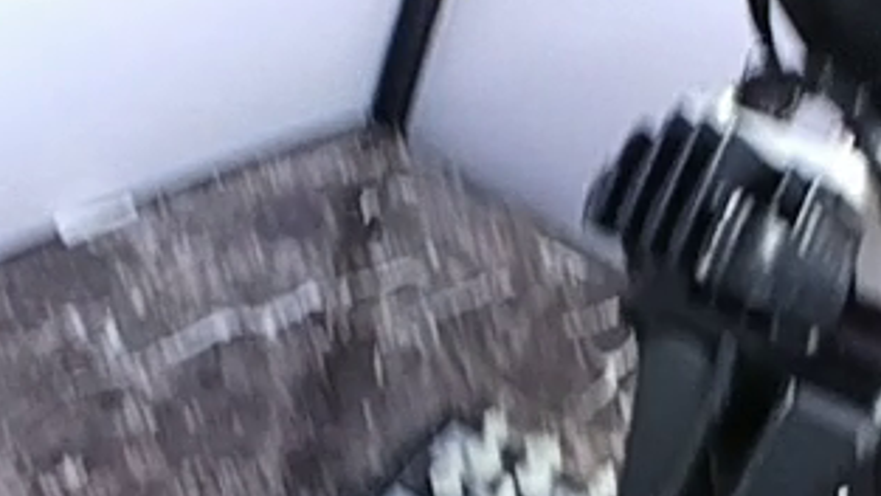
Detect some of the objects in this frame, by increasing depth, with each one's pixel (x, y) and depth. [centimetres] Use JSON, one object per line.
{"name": "white chess piece", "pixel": [539, 449], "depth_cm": 51.2}
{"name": "white chess piece", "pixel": [482, 455], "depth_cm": 51.5}

